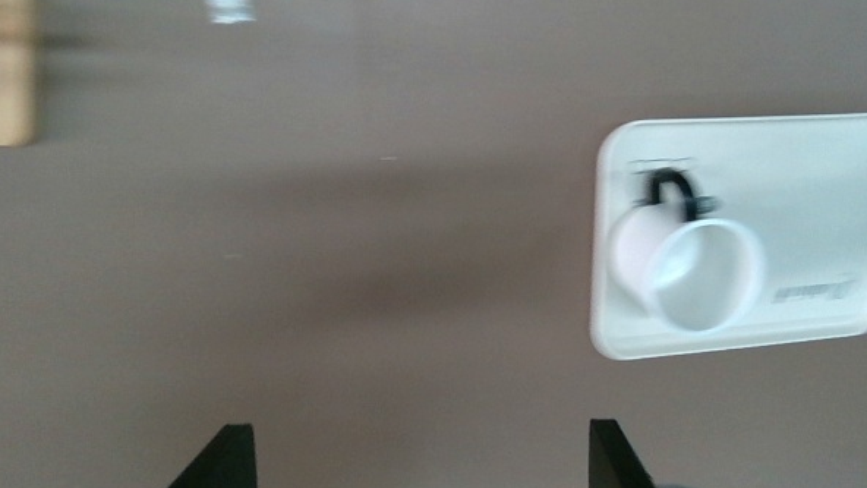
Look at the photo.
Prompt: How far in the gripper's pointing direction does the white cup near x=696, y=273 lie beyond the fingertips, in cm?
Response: That'd be 33.7 centimetres.

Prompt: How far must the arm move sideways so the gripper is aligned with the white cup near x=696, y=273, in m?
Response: It comes to 0.218 metres right.

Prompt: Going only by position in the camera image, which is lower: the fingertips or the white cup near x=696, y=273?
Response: In the camera image, the fingertips appear lower than the white cup near x=696, y=273.

